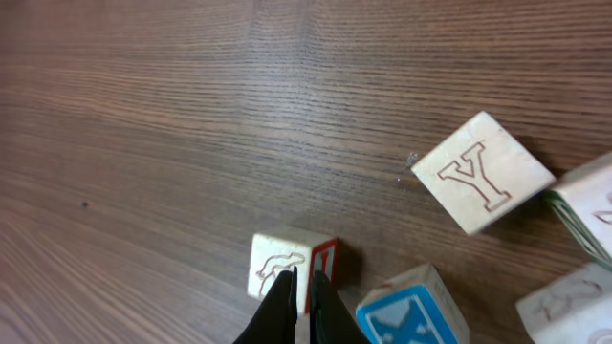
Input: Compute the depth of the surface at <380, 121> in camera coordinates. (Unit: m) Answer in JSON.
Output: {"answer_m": 0.148}
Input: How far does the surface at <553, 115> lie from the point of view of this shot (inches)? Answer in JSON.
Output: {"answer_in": 4.6}
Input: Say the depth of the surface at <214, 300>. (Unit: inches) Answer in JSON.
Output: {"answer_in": 7.5}
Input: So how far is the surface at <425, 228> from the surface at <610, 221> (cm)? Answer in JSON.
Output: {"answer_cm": 6.1}
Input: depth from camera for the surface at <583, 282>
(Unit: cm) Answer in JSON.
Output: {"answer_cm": 10.0}
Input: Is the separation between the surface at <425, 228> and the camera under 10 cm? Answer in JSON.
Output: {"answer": false}
